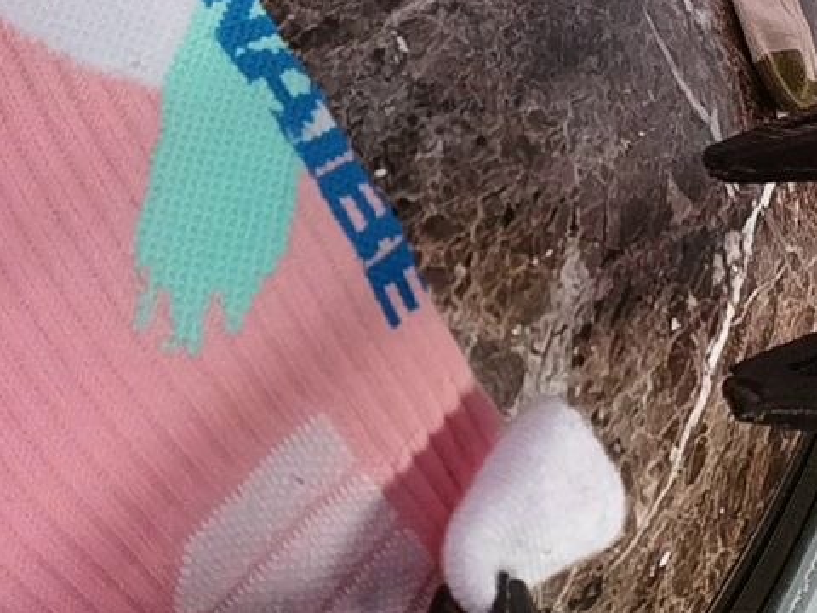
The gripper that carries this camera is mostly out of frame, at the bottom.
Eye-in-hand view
Tell me the sideways distance I'd have to cover to line up with the sock @ [542, 506]. [mm]
Roughly 10mm to the right.
Suppose you drive the end effector forward by 20mm. Would you still come up short of the sock @ [542, 506]?
no
Would the jaws have to travel up or down in the wrist-cam image to be aimed directly at the sock @ [542, 506]?
Head up to aim at the sock @ [542, 506].
